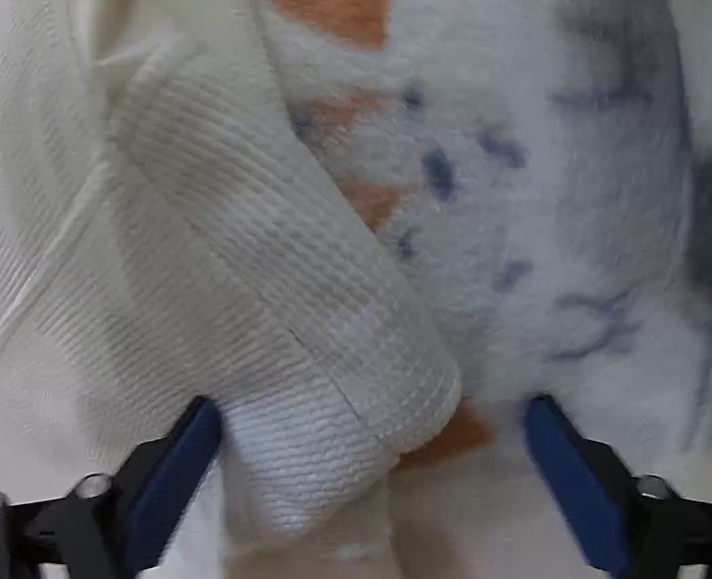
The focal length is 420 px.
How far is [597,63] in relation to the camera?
83 mm

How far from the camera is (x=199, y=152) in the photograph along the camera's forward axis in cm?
8.7

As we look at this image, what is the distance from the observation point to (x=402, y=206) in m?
0.107

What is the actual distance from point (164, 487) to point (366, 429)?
50mm

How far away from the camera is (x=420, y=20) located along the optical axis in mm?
89

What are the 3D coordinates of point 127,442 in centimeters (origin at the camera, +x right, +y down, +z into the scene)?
(-7.6, 5.0, 11.7)

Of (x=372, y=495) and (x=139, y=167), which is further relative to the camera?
(x=372, y=495)

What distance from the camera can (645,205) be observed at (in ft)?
0.294

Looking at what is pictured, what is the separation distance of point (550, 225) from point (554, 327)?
28mm

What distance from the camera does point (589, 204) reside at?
9.5 cm

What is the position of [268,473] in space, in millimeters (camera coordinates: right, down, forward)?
(-25, 51, 107)

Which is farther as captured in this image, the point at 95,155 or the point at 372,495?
the point at 372,495

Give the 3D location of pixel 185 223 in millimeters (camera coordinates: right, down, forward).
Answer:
(-40, -16, 93)

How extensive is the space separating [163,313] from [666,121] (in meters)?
0.141

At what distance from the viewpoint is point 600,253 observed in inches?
3.82

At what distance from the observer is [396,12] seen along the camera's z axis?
0.089 metres

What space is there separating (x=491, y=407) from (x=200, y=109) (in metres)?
0.112

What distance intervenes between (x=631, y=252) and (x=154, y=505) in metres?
0.129

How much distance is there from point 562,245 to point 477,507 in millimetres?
91

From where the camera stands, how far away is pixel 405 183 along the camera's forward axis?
0.344ft

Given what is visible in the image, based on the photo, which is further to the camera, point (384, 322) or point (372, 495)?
point (372, 495)
